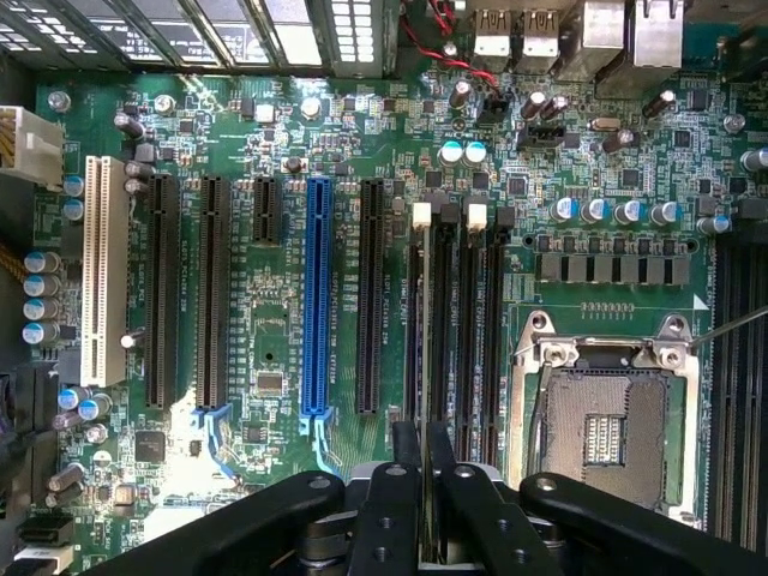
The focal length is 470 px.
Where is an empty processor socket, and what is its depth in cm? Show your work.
Pixel: (600, 420)
Opposite edges: (511, 408), (697, 416)
Size in pixels = sqrt((697 - 511)^2 + (416 - 408)^2) = 186 px
True size ≈ 7.6 cm
Distance = focal length * true size / size in pixels = 470 * 7.6 / 186 = 19.2 cm
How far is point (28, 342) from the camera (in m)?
0.18
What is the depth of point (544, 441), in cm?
18.7
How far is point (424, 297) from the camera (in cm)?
18.2
